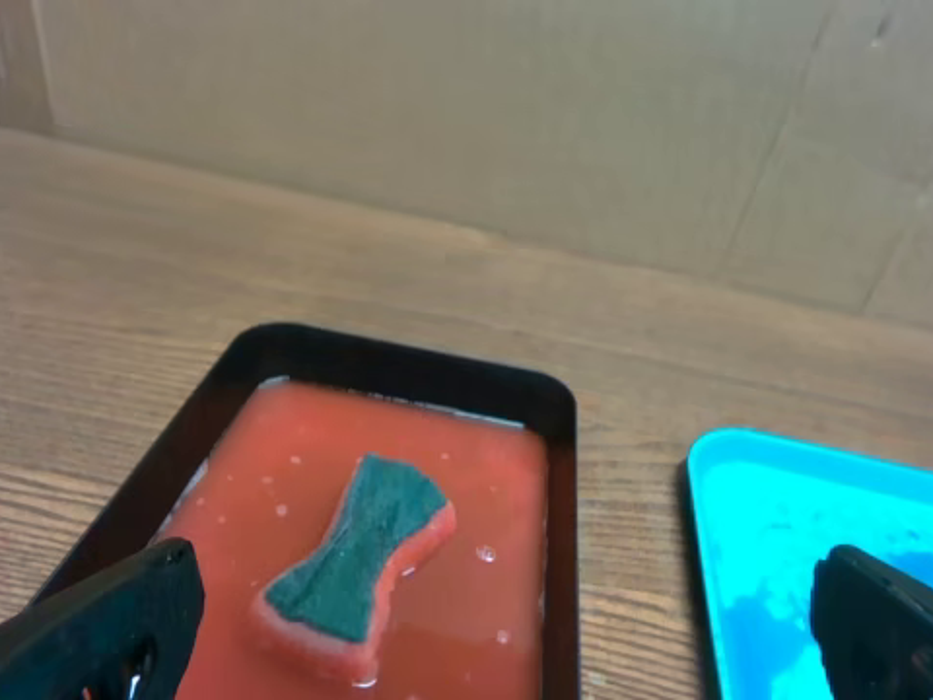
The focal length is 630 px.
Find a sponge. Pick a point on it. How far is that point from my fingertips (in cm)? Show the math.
Where the fingertips would meet: pixel (503, 575), depth ~ 9.5 cm
Sponge: pixel (319, 613), depth ~ 23.1 cm
Forward = object depth - fingertip depth = 23.1 - 9.5 = 13.6 cm
Right of the fingertips ~ -6.9 cm
Down from the fingertips ~ 6.2 cm
Total distance = sqrt(forward**2 + right**2 + down**2) = sqrt(13.6**2 + (-6.9)**2 + 6.2**2) = 16.5 cm
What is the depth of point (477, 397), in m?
0.37
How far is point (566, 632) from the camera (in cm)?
25.2
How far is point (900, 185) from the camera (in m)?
0.55
